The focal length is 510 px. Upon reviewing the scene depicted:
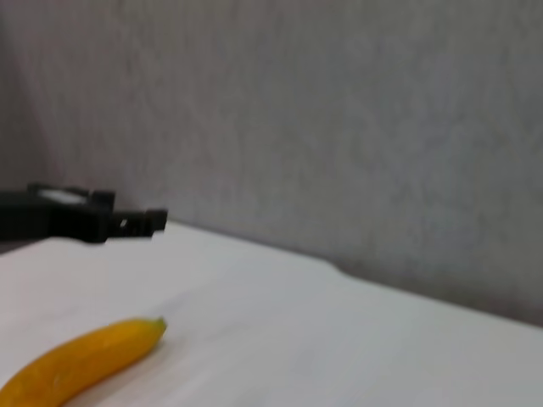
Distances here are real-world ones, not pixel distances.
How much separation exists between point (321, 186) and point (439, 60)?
0.711 feet

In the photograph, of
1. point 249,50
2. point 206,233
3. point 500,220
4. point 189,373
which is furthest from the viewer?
point 206,233

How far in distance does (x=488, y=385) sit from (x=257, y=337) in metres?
0.212

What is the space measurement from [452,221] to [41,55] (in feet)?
2.771

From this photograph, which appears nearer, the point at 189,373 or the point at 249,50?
the point at 189,373

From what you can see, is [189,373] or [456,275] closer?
[189,373]

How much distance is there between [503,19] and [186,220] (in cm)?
57.2

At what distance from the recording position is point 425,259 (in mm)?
604

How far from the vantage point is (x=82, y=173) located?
1.045 meters

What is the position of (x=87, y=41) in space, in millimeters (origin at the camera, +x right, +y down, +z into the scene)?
(-329, -283, 901)

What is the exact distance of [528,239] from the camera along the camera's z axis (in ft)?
1.724

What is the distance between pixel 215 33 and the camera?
2.322 ft

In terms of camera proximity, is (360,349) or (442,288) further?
(442,288)

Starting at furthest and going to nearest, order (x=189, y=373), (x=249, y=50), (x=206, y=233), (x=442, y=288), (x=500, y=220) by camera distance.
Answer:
(x=206, y=233) → (x=249, y=50) → (x=442, y=288) → (x=500, y=220) → (x=189, y=373)

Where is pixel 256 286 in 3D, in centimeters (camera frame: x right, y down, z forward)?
(-2.5, 9.9, 62.5)

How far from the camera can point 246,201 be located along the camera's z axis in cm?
76.6

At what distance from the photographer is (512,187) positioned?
520mm

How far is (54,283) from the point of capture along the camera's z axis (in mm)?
660

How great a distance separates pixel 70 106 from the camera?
3.271 ft

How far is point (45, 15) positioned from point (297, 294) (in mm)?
736

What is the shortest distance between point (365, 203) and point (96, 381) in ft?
1.177

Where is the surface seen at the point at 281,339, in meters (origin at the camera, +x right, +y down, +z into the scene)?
(0.004, 0.133, 0.508)

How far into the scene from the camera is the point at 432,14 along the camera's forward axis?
0.521 metres
